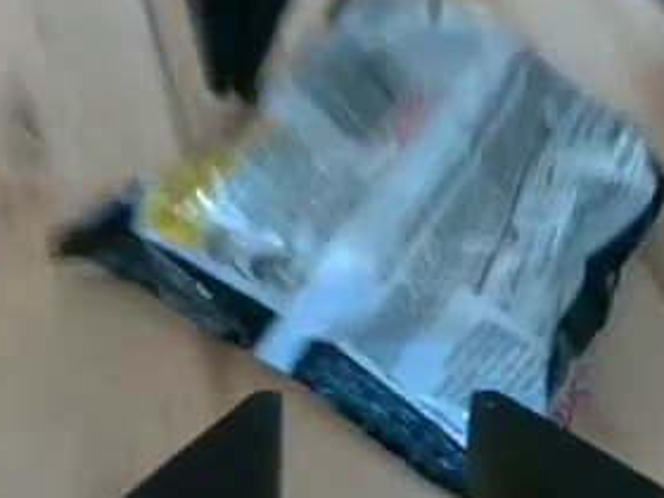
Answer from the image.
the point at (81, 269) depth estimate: 0.179 m
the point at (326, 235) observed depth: 0.167 m
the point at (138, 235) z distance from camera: 0.167 m
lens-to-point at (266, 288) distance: 0.161 m
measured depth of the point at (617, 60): 0.303 m
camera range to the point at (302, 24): 0.269 m
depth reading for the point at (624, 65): 0.303 m
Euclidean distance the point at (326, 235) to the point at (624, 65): 0.190 m
